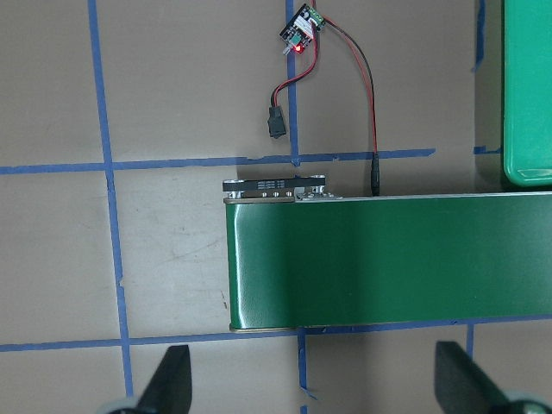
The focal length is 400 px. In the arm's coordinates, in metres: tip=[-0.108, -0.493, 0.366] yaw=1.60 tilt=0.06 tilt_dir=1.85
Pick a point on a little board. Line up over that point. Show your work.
Little board: pixel (303, 30)
Spot straight below the gripper: (276, 233)
Gap right in the image ≈ 0.040 m
Gap up in the image ≈ 0.241 m
Image right, in the arm's axes = (cos(yaw), sin(yaw)) = (cos(1.60), sin(1.60)) = (-0.029, 1.000)
Image up, in the arm's axes = (-sin(yaw), cos(yaw)) = (-1.000, -0.029)
Move = gap right * image right + gap up * image up = 0.040 * (-0.029, 1.000) + 0.241 * (-1.000, -0.029) = (-0.242, 0.033) m
Target = tip + move = (-0.108, -0.493) + (-0.242, 0.033) = (-0.350, -0.460) m
Length of the move = sqrt((-0.242)^2 + 0.033^2) = 0.244 m
Lined up to begin with (within 0.02 m)? 0.244 >= 0.02, so no
